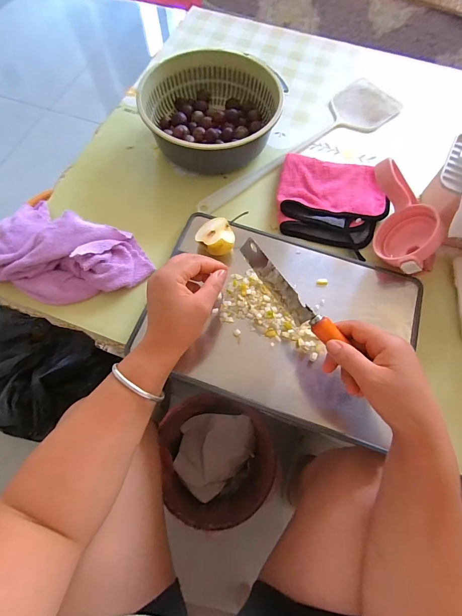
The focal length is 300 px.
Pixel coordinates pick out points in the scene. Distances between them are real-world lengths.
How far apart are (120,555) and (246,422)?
33.9 centimetres

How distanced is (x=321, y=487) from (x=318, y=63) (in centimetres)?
77.8

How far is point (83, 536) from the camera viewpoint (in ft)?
0.980

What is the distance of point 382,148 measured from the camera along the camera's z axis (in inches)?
21.41

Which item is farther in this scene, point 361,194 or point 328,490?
point 361,194

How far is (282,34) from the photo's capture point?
2.187ft

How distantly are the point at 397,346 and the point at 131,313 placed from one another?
1.057 ft

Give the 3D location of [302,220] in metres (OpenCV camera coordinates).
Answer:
(0.110, -0.135, 0.468)

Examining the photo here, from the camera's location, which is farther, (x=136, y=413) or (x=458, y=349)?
(x=458, y=349)

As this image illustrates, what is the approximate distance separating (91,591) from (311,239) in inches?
19.69

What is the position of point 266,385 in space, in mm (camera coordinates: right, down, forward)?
(52, 111, 438)

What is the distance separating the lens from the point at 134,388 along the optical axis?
12.46 inches

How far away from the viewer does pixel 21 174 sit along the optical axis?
1.249m

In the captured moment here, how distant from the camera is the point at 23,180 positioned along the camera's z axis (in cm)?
125.2

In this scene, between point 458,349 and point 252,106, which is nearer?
point 458,349

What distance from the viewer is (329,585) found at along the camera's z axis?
0.332 m

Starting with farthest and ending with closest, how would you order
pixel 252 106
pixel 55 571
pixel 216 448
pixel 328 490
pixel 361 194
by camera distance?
1. pixel 216 448
2. pixel 252 106
3. pixel 361 194
4. pixel 328 490
5. pixel 55 571

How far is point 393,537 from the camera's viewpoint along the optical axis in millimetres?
287

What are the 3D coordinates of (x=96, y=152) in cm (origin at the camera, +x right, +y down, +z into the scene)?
(-22.7, -26.3, 51.5)

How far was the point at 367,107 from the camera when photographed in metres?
0.574

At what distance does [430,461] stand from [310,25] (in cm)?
124.2

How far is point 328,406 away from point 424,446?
16.1cm

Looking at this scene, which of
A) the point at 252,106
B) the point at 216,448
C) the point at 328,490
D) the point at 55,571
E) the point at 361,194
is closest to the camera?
the point at 55,571
